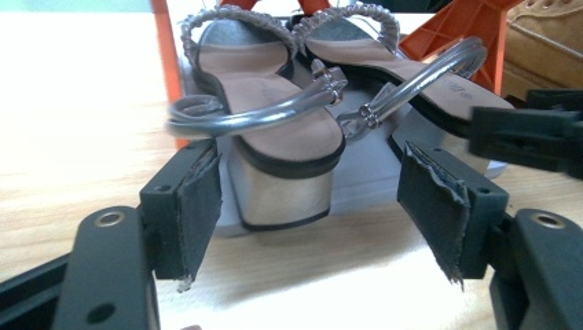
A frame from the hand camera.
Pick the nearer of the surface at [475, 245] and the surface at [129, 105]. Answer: surface at [475, 245]
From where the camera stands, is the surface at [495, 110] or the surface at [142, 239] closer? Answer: surface at [142, 239]
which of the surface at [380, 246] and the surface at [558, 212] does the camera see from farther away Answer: surface at [558, 212]
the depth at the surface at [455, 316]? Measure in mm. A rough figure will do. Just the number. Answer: 153
